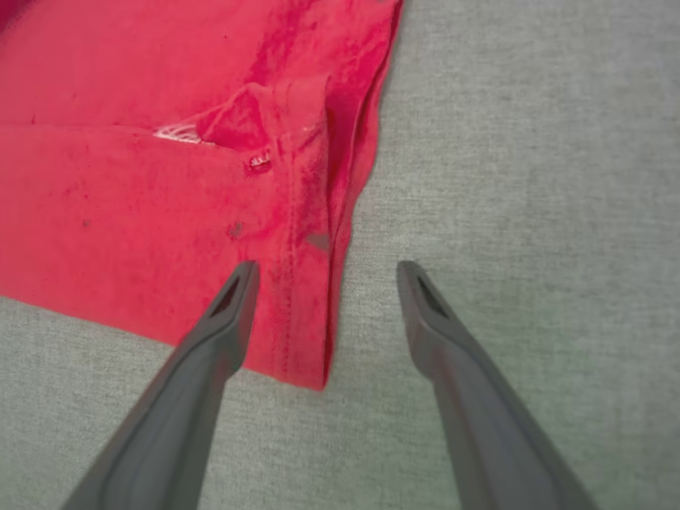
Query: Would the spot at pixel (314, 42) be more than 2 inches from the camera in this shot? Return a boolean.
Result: true
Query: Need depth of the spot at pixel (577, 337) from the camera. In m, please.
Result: 0.113 meters
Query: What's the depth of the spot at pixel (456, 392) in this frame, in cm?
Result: 6.8 centimeters
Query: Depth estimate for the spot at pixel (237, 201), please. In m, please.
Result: 0.139 meters
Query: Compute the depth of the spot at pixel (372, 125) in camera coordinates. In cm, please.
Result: 13.1 centimeters
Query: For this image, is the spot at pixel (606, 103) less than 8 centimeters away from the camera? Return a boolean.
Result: false
